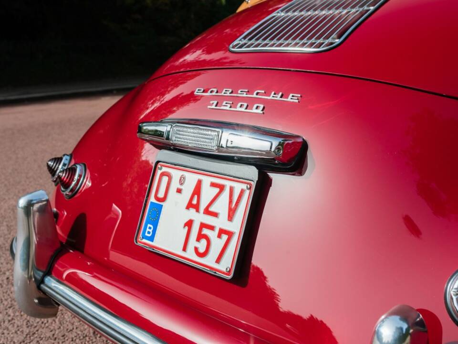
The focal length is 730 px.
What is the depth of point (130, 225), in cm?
136.1
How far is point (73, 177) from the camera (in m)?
1.515
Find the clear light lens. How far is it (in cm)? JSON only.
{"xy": [195, 136], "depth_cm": 126.3}
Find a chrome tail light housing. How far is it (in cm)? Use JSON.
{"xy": [227, 141], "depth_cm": 121.1}
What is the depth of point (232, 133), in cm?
120.7
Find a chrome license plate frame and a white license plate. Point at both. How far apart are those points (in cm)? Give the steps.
Chrome license plate frame: at (165, 239), depth ≈ 128.5 cm
White license plate: at (195, 217), depth ≈ 124.8 cm
Offset in the image plane ≈ 6.8 cm
Depth offset = 128.5 − 124.8 = 3.7 cm
Total distance = √(offset in the image plane² + depth offset²) = √(6.8² + 3.7²) = 7.7 cm
